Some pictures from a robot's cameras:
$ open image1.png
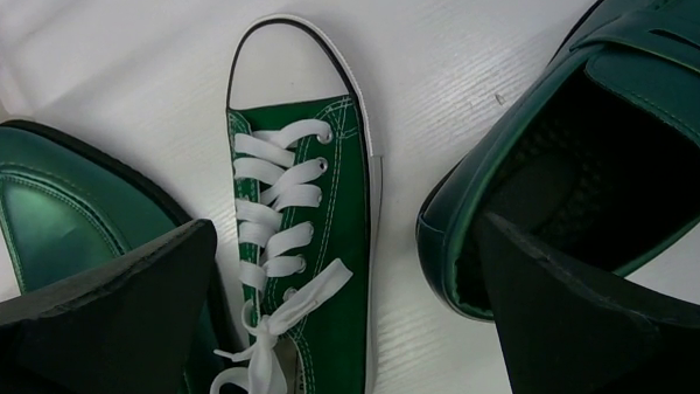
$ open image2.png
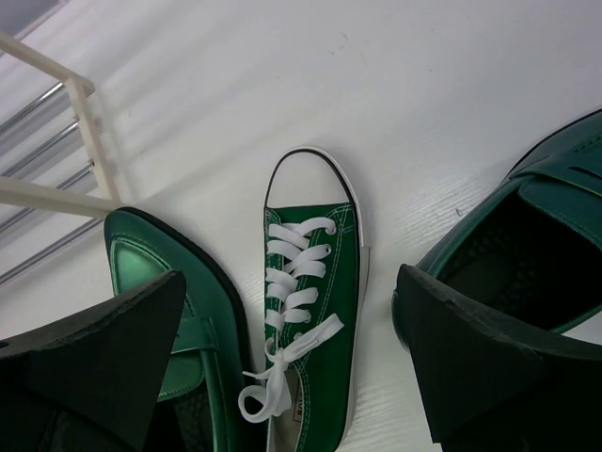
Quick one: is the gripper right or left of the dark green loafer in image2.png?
Right
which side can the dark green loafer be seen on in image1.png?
Right
